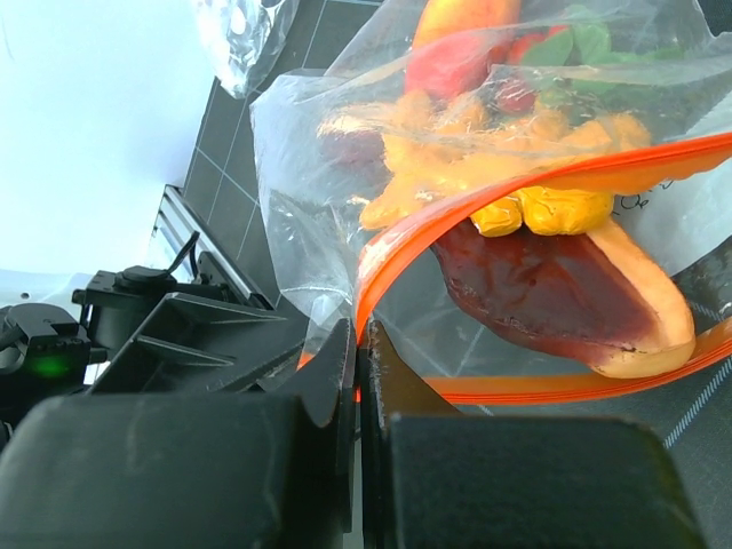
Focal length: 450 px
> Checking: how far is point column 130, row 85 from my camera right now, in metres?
0.61 metres
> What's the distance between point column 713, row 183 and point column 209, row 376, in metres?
0.23 metres
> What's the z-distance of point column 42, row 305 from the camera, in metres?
0.29 metres
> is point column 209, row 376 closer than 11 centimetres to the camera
no
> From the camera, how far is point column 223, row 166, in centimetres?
56 centimetres
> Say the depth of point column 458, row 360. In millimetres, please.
285 millimetres
